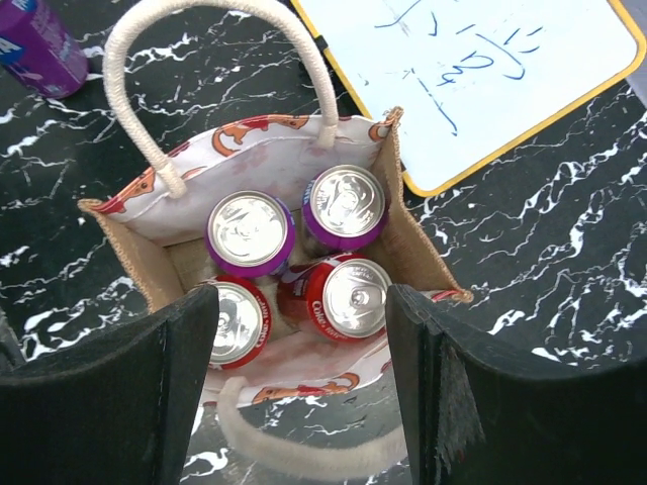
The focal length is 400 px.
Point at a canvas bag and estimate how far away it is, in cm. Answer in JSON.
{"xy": [154, 221], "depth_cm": 28.3}
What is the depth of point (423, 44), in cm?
36.4
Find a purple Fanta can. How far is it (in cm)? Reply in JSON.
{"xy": [41, 55], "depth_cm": 33.4}
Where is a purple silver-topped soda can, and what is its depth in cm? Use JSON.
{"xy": [345, 211], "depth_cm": 28.5}
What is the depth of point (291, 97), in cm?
41.9
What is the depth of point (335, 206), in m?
0.285
